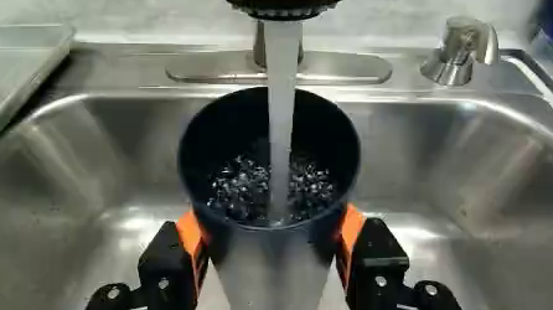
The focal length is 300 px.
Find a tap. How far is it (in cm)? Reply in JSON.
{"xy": [471, 40], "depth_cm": 28.5}
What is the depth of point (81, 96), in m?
0.328
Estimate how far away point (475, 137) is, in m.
0.321
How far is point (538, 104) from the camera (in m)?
0.305
